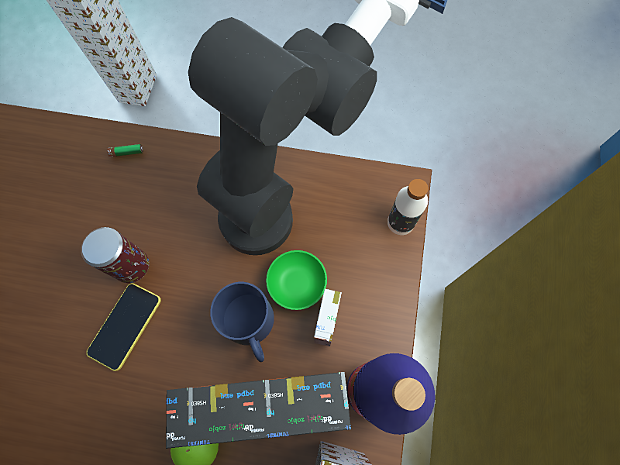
- Compare the depth of the surface at [328, 299] and the surface at [449, 29]. Which is farther?
- The surface at [449, 29] is deeper.
- Is the bowl at [296, 280] at less than 100 cm from the camera? True or false?
- true
- In this picture, how far from the camera is the bottle at [392, 393] in centimetres?
- Looks like 44 cm.
- depth of the mug at [242, 315]
Give it in centimetres.
- Looks like 76 cm.
- What's the distance from my viewpoint to the battery at [125, 150] in centimetres?
- 86 cm, roughly.
